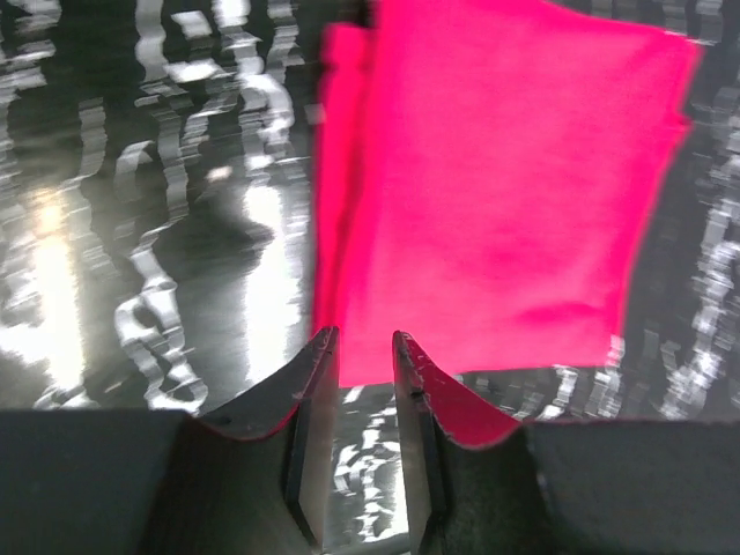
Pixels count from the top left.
what's the real distance the point at <407, 421> to the point at <474, 205>
Report lengths in mm.
=> 171
How far back from the lens is the point at <474, 205> (mm)?
=> 256
What is the distance between the camera and the point at <57, 254> (mm)?
=> 207
The point at <605, 56> — depth (mm)?
=> 266
Between the point at <670, 315> and the point at <4, 232>, which is nearer the lens?
=> point at <4, 232>
i need the depth for the point at <359, 78>
Report lengths in mm.
=> 223
Please report the distance between the lens and the point at <407, 421>. Report lengths in mm.
=> 112
